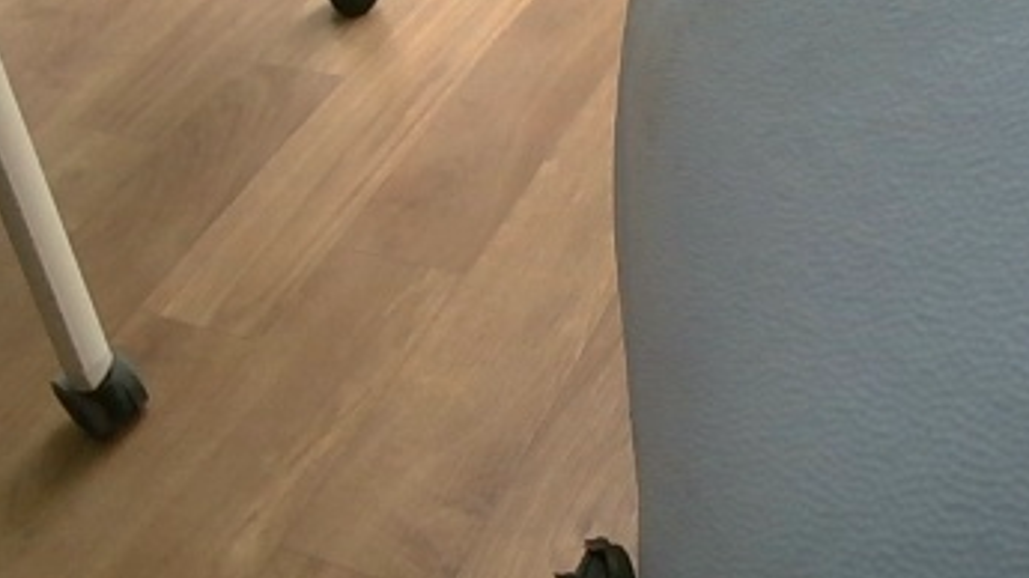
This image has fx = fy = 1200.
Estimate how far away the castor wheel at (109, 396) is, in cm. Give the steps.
Actual size ≈ 4.9 cm
Endpoints: (70, 416), (142, 380)
Size in the image = sqrt((142 - 70)^2 + (416 - 380)^2) = 80 px
Distance = focal length * actual size / size in the image = 1200 * 4.9 / 80 = 73.5 cm
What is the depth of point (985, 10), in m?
0.068
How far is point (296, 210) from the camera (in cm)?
92.3
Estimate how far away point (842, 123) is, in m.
0.071
